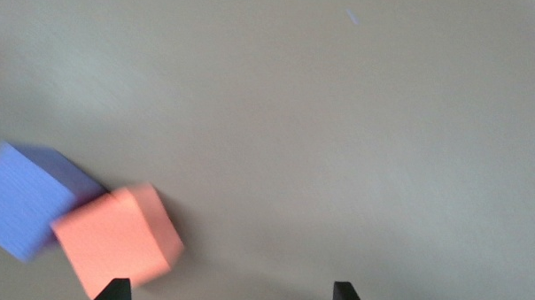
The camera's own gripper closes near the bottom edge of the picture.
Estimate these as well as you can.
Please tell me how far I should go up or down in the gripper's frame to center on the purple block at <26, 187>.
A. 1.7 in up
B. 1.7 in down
A

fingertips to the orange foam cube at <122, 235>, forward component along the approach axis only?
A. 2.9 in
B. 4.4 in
A

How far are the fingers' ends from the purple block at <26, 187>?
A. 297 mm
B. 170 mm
B

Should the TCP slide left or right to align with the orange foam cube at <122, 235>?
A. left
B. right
A

